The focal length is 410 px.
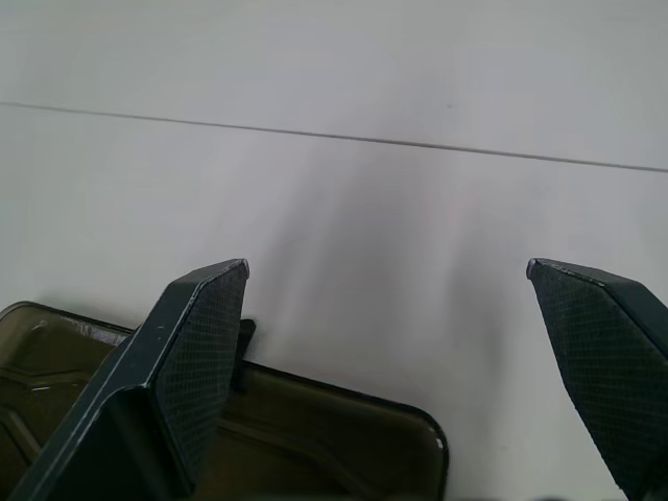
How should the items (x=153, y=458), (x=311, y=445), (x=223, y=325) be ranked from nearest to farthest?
(x=153, y=458), (x=223, y=325), (x=311, y=445)

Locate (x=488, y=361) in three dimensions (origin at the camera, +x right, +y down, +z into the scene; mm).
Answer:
(56, 39, 145)

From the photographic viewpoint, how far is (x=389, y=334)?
159 millimetres

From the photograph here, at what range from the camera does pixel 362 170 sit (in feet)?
0.67

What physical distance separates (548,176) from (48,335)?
0.24m

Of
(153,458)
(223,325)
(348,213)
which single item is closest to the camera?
(153,458)

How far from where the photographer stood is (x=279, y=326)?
0.556ft

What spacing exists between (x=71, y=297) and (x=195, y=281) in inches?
6.19

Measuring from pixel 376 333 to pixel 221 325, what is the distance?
0.287 feet

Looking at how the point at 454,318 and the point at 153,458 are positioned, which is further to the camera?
the point at 454,318

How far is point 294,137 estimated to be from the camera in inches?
8.90

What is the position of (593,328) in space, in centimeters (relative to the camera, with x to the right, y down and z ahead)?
(4.9, 1.5, 7.7)

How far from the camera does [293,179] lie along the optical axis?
0.692 feet

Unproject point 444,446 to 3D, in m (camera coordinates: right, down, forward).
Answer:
(0.037, 0.064, 0.133)

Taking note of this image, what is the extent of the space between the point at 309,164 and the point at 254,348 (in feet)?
0.32

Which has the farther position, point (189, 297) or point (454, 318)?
point (454, 318)

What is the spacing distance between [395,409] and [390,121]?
0.14 meters

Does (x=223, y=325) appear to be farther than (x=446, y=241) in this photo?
No

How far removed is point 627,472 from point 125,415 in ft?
0.26

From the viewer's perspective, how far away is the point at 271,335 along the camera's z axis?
0.551ft

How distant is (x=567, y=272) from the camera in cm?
8.7

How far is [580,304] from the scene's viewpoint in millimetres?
81

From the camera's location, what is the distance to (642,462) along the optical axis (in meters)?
0.07
